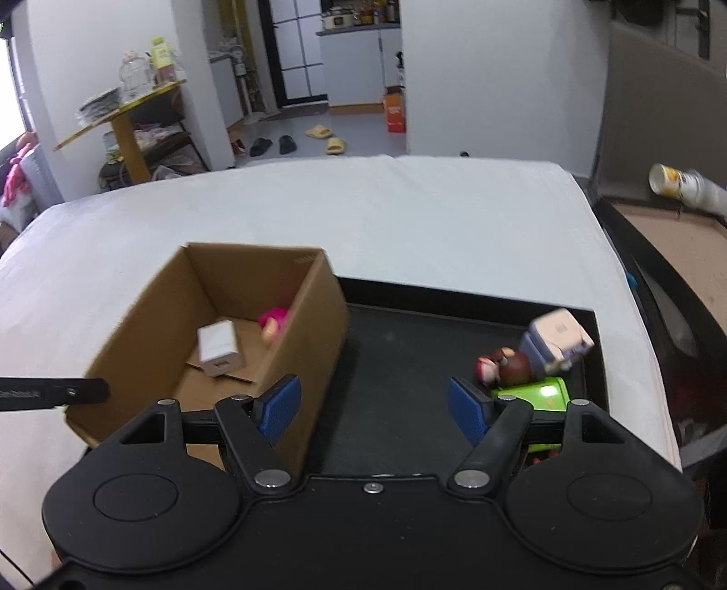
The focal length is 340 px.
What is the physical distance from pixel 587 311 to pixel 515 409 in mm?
247

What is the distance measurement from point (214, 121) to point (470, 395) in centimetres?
210.5

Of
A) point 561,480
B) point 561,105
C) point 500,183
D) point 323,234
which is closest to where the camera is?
point 561,480

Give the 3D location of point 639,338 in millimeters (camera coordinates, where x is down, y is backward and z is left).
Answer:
(41, -273, -275)

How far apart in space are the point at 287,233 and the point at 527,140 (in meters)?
1.37

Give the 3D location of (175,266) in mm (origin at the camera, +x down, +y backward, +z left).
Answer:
(-31, -279, 188)

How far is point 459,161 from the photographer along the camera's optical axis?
0.59 meters

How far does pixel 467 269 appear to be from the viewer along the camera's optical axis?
379mm

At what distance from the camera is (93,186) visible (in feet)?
4.17

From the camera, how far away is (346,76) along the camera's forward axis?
229.2cm

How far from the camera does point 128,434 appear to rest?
62 mm

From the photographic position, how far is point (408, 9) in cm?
103.2

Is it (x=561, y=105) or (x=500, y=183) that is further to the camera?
(x=561, y=105)

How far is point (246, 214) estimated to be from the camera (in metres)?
0.53

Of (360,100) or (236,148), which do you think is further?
(360,100)

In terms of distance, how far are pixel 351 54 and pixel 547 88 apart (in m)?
1.70

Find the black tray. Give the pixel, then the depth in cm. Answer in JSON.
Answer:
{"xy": [409, 344], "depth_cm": 30.9}

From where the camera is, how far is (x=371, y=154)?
181.9cm
